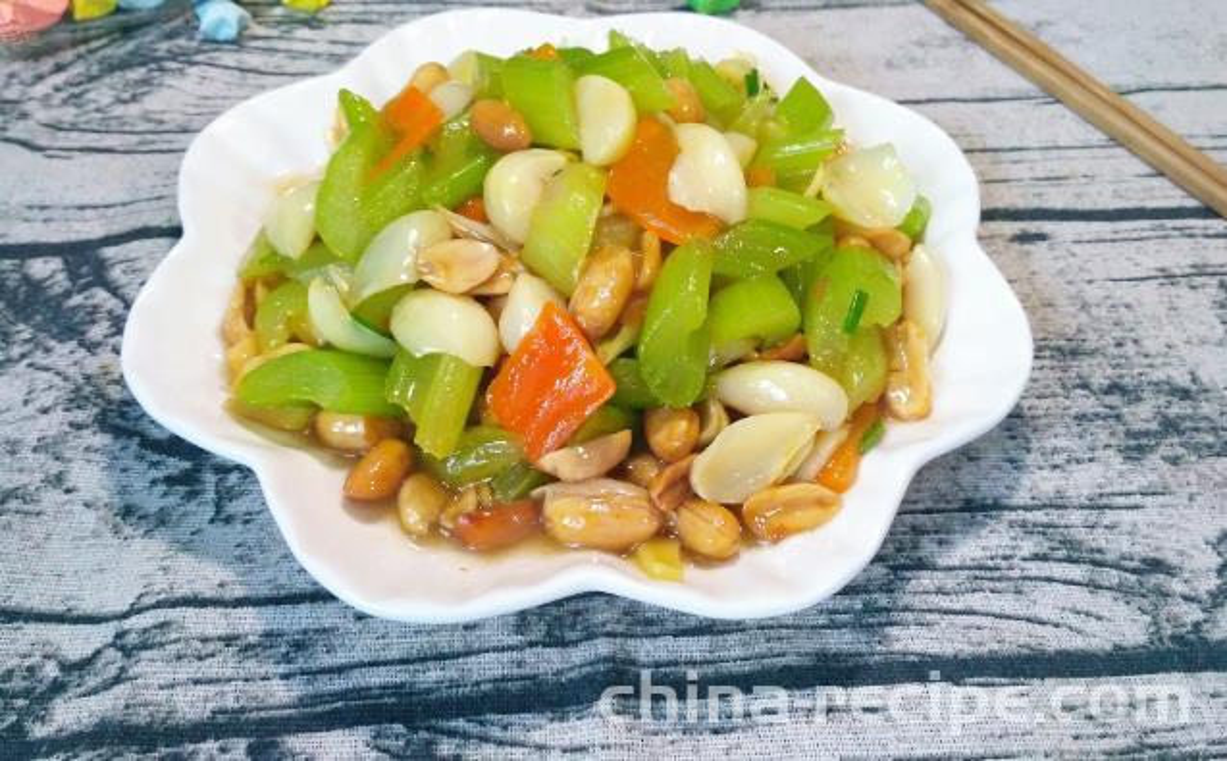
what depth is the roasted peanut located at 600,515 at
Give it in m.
0.289 meters
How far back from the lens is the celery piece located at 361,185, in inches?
12.5 inches
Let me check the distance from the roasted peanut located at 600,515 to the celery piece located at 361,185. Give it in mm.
82 millimeters
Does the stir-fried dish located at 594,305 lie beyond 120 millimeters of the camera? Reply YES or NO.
YES
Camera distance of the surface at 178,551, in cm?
31.5 centimeters
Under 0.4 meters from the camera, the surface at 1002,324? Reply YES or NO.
YES
